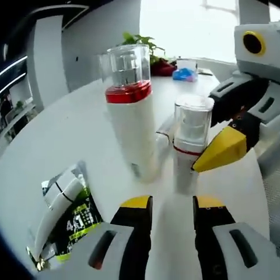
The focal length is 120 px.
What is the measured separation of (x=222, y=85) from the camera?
4.55 inches

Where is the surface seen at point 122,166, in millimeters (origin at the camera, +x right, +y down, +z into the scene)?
(-31, 44, 203)

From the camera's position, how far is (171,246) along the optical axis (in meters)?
0.096

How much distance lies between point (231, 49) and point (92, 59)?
2678 mm

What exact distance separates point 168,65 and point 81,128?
739 millimetres

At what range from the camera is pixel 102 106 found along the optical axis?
1.457 ft

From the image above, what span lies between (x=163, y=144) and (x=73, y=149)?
21.2 centimetres

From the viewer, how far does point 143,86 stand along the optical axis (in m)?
0.101

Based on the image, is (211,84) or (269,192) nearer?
(269,192)

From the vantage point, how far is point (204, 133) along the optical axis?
0.283 ft

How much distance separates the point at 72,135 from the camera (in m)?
0.319

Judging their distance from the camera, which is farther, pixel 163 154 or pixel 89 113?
pixel 89 113

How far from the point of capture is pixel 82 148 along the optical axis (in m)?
0.260

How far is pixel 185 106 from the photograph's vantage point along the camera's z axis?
0.271 feet

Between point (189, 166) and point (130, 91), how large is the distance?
0.085m

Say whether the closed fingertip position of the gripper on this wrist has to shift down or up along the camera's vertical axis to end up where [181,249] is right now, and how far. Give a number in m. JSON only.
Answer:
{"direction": "down", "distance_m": 0.066}

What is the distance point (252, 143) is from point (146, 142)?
10.4 cm

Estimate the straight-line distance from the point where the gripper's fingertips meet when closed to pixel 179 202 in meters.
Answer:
0.039

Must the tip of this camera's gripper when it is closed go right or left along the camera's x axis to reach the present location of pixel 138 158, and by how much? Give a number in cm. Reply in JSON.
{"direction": "left", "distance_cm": 2.7}

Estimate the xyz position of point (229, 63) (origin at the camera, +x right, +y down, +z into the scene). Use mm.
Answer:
(1381, -1326, 1349)

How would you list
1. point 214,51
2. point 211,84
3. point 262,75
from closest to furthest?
point 262,75 < point 211,84 < point 214,51

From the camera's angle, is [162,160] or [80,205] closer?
[80,205]

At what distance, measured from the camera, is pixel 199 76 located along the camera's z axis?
0.794m

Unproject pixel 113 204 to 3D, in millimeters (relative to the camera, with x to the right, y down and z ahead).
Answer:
(-41, 86, 151)

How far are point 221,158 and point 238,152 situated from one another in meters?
0.017

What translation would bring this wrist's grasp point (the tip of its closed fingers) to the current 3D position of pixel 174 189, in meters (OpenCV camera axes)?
(0.019, 0.014, 0.033)

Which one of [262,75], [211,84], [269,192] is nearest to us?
[262,75]
